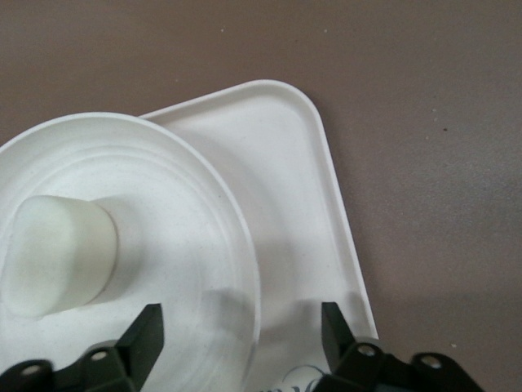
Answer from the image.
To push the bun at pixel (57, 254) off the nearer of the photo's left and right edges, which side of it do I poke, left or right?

Right

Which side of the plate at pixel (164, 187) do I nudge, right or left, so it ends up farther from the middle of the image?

Right

